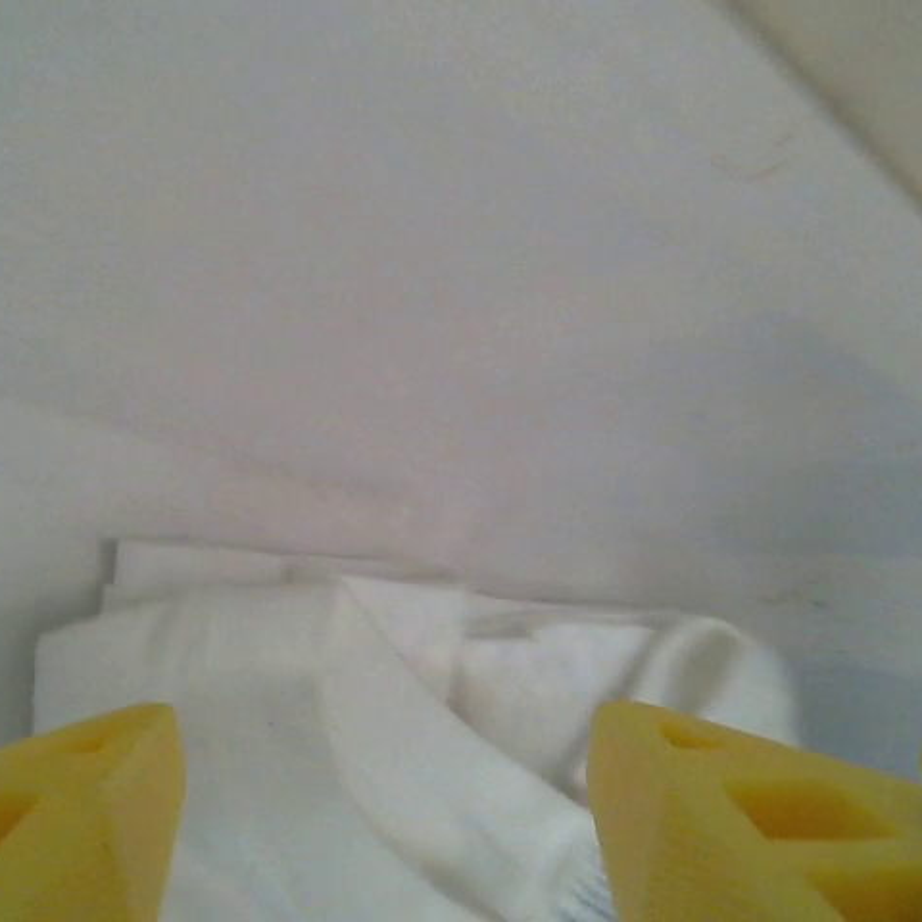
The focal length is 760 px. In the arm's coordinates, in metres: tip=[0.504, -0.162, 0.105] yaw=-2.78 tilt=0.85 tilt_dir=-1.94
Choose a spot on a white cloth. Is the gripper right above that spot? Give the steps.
White cloth: pixel (315, 671)
Spot straight below the gripper: (191, 683)
Offset right in the image ≈ 0.026 m
Offset up in the image ≈ 0.000 m
Image right, in the arm's axes = (cos(yaw), sin(yaw)) = (cos(-2.78), sin(-2.78)) = (-0.935, -0.354)
Image up, in the arm's axes = (-sin(yaw), cos(yaw)) = (0.354, -0.935)
Move = offset right · image right + offset up · image up = 0.026 · (-0.935, -0.354) + 0.000 · (0.354, -0.935) = (-0.024, -0.009) m
New position = tip + move = (0.504, -0.162) + (-0.024, -0.009) = (0.480, -0.171) m
Distance to move = √((-0.024)² + (-0.009)²) = 0.026 m
Lined up (within 0.02 m)? 0.026 ≥ 0.02, so no
